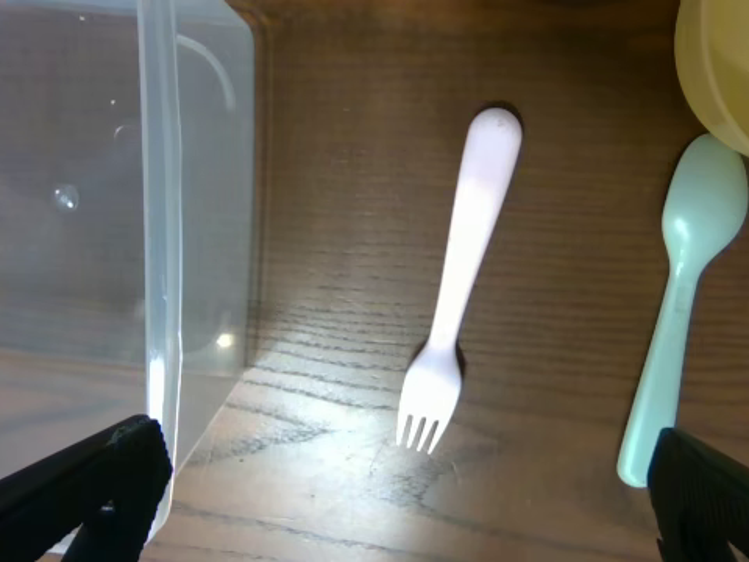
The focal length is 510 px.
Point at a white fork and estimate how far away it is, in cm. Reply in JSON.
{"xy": [431, 387], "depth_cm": 22.6}
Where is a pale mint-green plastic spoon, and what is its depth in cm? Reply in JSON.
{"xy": [706, 208], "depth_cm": 20.3}
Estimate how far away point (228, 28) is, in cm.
20.6
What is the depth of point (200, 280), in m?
0.23
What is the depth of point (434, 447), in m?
0.24
